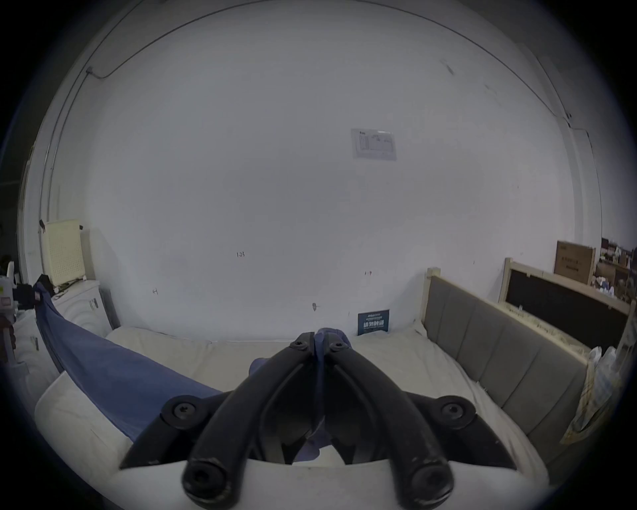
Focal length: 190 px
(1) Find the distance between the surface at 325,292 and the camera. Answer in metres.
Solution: Close to 0.905 metres.
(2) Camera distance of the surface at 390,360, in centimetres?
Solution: Roughly 68.3 centimetres.
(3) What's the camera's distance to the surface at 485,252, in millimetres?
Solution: I'd say 930 millimetres.
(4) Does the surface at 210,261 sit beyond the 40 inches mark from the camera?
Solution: no
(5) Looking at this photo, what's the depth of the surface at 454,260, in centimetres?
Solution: Its depth is about 92.2 centimetres.
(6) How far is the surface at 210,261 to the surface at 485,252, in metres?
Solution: They're about 1.648 metres apart.
